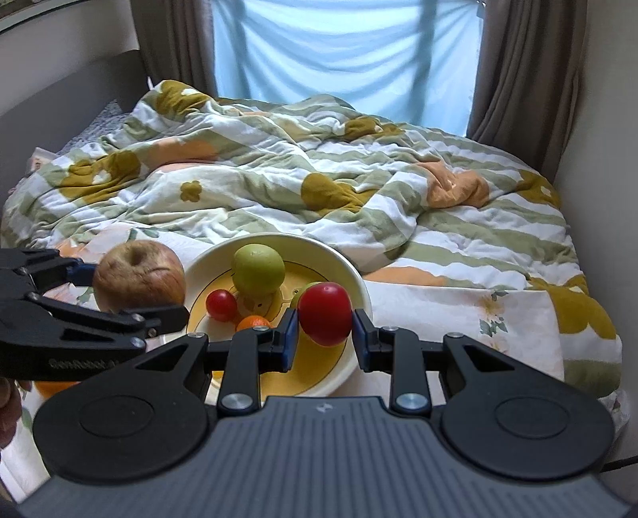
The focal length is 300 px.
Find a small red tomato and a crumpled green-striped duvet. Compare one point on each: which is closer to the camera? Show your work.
Small red tomato: at (220, 305), depth ≈ 26.5 cm
Crumpled green-striped duvet: at (278, 179), depth ≈ 72.2 cm
Depths: 26.5 < 72.2
Closer to the camera: small red tomato
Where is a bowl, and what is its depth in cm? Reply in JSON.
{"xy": [351, 274], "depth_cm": 28.7}
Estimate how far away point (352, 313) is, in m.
0.136
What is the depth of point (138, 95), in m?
1.233
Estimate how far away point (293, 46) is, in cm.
120.2
